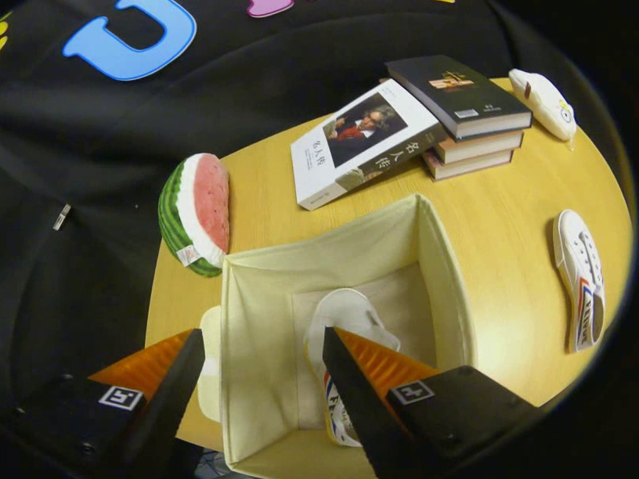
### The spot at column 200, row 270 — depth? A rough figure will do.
The spot at column 200, row 270 sits about 44 cm away.

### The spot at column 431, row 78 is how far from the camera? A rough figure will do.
Maybe 34 cm.

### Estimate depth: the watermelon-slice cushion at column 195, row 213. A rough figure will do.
42 cm.

